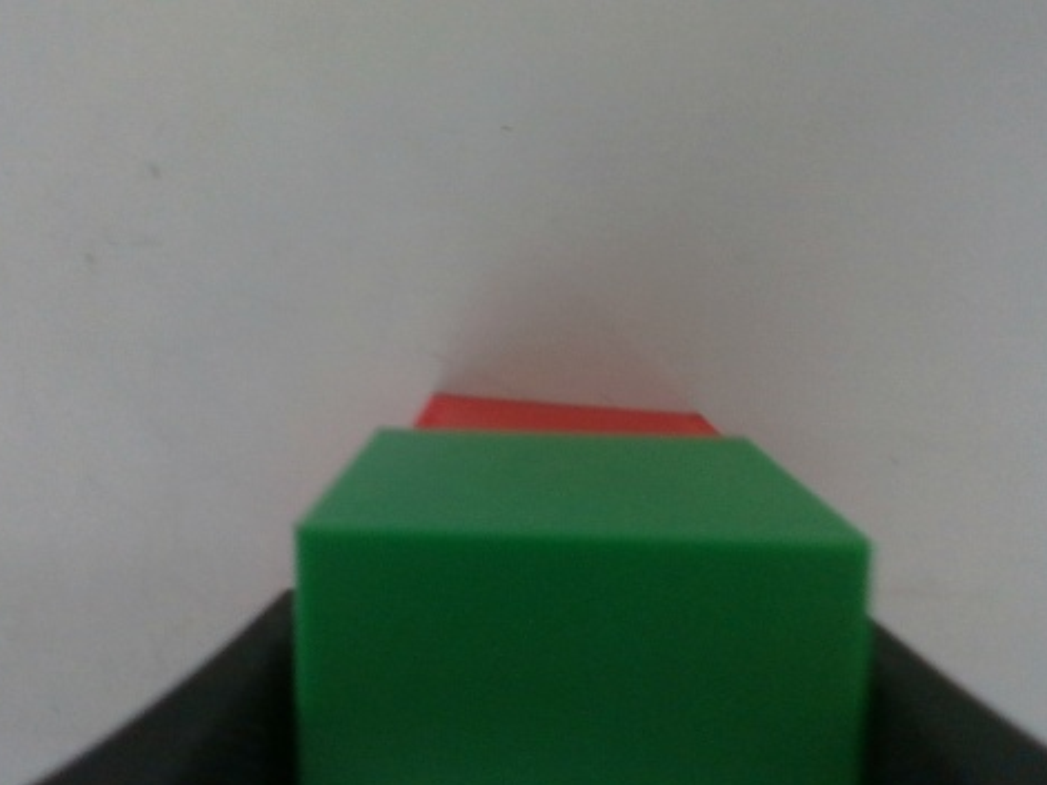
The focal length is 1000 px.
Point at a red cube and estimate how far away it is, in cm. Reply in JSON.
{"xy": [563, 416], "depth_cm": 18.2}
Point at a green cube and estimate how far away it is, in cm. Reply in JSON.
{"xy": [581, 646], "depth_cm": 9.1}
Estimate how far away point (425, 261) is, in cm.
18.1
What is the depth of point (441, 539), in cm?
9.0
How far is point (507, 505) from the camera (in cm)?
10.5
